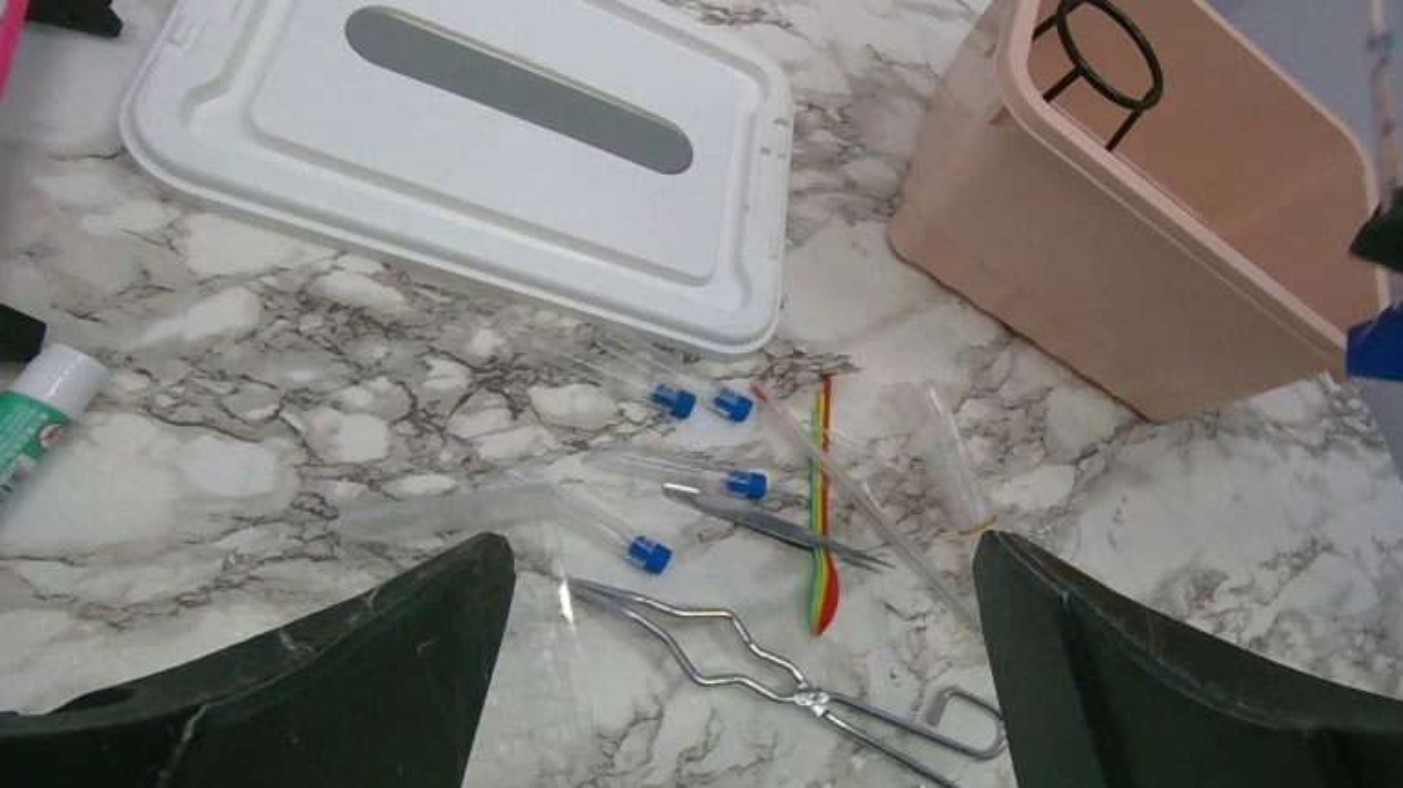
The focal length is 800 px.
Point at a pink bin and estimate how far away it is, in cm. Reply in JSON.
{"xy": [1148, 252], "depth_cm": 40.3}
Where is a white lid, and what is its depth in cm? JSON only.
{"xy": [61, 377], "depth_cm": 26.8}
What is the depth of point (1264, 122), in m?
0.52
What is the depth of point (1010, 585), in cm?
12.9
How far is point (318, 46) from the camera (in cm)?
35.6
